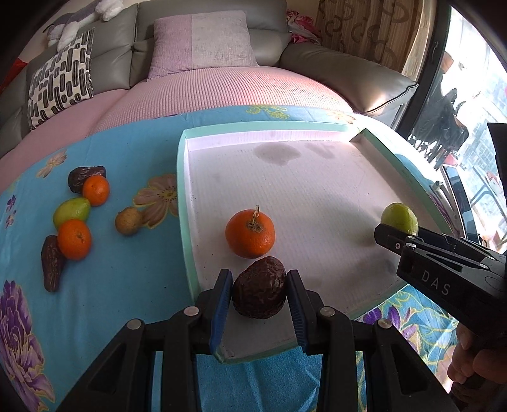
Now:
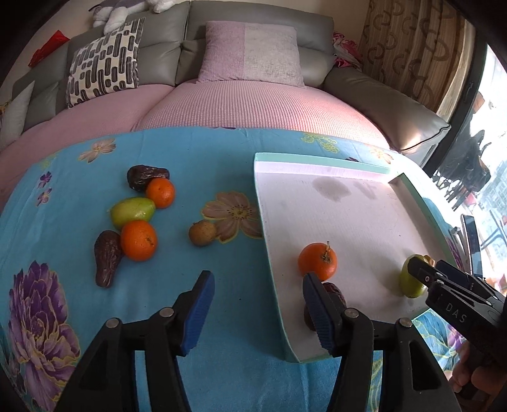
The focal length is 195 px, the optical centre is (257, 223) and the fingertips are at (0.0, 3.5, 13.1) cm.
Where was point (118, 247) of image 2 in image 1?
[57, 249]
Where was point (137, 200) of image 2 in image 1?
[72, 201]
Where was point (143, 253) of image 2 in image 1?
[76, 250]
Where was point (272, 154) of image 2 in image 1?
[204, 128]
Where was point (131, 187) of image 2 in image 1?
[72, 191]
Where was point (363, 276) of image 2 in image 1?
[323, 244]
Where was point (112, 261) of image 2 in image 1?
[54, 264]
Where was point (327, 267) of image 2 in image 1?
[257, 237]
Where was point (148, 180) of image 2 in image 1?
[84, 180]
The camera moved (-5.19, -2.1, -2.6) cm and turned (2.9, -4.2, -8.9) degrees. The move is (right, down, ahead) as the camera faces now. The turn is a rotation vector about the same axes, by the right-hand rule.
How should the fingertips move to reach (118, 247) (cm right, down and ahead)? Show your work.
Same point in image 1: (57, 249)
Lens distortion: too large to triangulate
Estimated depth ≈ 15.0 cm
Right of the camera ≈ -13.2 cm
Down from the camera ≈ 2.3 cm
From the fingertips = (right, down, depth) - fingertips = (-13.2, 2.3, 15.0) - (0.0, 3.5, 13.1) = (-13.2, -1.2, 1.9) cm
Is that point where the fingertips would close? no
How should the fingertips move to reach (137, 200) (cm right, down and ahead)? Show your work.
Same point in image 1: (72, 201)
Lens distortion: too large to triangulate
Estimated depth ≈ 17.6 cm
Right of the camera ≈ -12.6 cm
Down from the camera ≈ -2.4 cm
From the fingertips = (right, down, depth) - fingertips = (-12.6, -2.4, 17.6) - (0.0, 3.5, 13.1) = (-12.6, -5.9, 4.5) cm
Is that point where the fingertips would close? no
